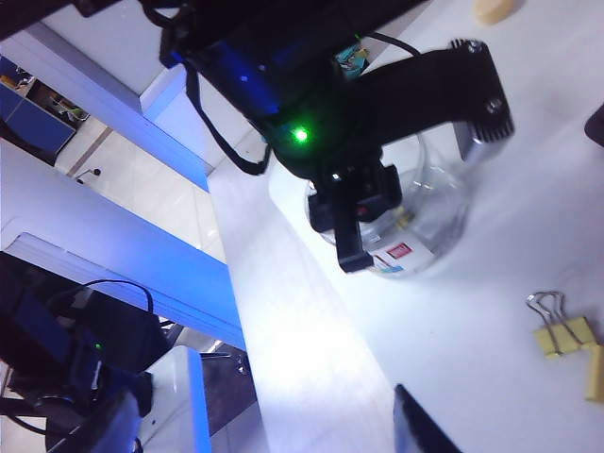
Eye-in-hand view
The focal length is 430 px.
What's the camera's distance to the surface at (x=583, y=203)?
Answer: 10.0 inches
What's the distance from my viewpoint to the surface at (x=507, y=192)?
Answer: 11.5 inches
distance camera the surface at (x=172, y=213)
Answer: 103.2 inches
